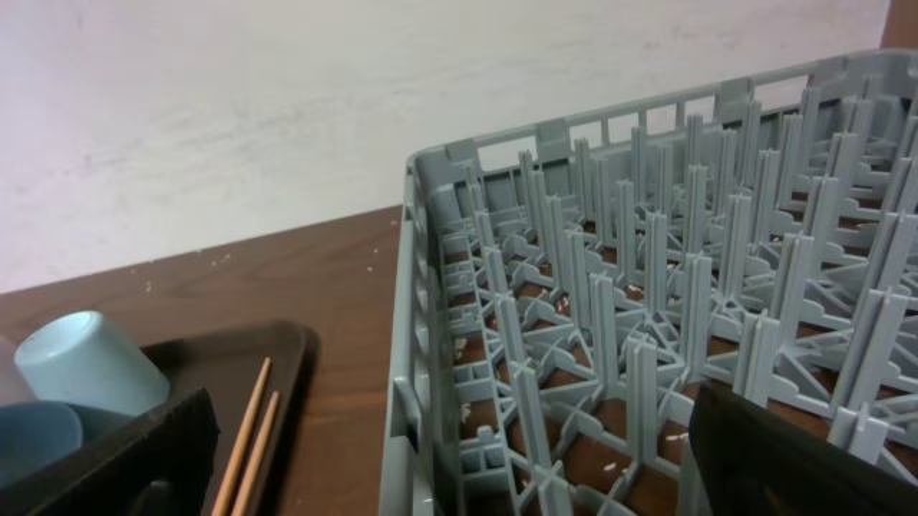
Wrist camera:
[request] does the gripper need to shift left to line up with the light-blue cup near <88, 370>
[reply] Yes
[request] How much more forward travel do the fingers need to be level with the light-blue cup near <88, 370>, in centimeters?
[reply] 18.9 centimeters from the fingertips.
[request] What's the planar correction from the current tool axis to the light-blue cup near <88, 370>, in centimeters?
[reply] Shift 26.1 centimeters left and 13.8 centimeters down.
